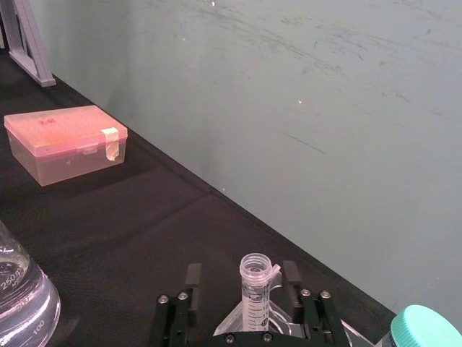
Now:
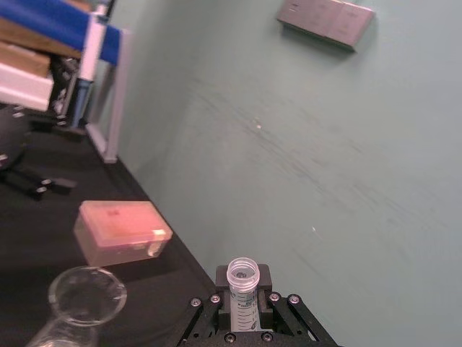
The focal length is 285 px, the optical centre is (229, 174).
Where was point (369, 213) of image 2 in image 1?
[357, 62]
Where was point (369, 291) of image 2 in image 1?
[371, 148]
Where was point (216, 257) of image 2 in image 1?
[210, 166]
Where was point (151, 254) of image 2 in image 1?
[112, 159]
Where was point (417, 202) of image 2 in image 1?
[410, 28]
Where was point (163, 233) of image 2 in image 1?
[115, 131]
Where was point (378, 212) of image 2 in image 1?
[366, 57]
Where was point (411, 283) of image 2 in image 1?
[413, 125]
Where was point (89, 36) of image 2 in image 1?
out of view
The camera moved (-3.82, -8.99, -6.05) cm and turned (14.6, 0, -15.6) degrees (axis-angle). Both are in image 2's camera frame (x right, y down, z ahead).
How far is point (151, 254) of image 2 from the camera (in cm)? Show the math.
In image 1: (112, 159)
Lens distortion: small
Corrected for the turn = (112, 159) rotated by (-14.6, 0, 15.6) degrees = (110, 200)
Parallax in y = 200 − 254 = -54 px
Pixels from centre = 200 − 174 = 26 px
Depth = (focal length × move down − pixels from centre × move ahead) ÷ parallax = (285 × (-8.99) − 26 × (-6.05)) ÷ (-54) = (-2562.15 − (-157.3)) ÷ (-54) = -2404.85 ÷ (-54) = 44.5 cm
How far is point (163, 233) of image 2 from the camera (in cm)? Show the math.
In image 1: (115, 131)
Lens distortion: small
Corrected for the turn = (115, 131) rotated by (-14.6, 0, 15.6) degrees = (123, 175)
Parallax in y = 175 − 233 = -58 px
Pixels from centre = 175 − 174 = 1 px
Depth = (focal length × move down − pixels from centre × move ahead) ÷ parallax = (285 × (-8.99) − 1 × (-6.05)) ÷ (-58) = (-2562.15 − (-6.05)) ÷ (-58) = -2556.1 ÷ (-58) = 44.1 cm
